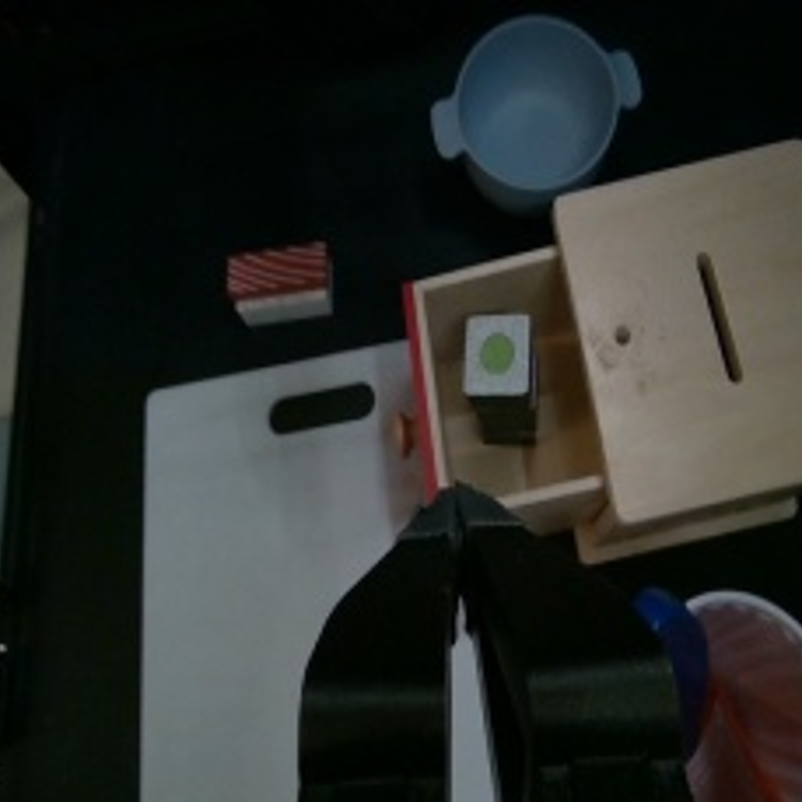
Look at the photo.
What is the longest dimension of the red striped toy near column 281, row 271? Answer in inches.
about 3.2 inches
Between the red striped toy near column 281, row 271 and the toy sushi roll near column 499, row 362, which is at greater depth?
the red striped toy
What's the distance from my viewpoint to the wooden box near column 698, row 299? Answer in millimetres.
about 316 millimetres
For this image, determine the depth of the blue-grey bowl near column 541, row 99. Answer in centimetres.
about 48.2 centimetres
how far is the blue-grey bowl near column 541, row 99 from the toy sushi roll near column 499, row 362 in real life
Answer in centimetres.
about 25.3 centimetres
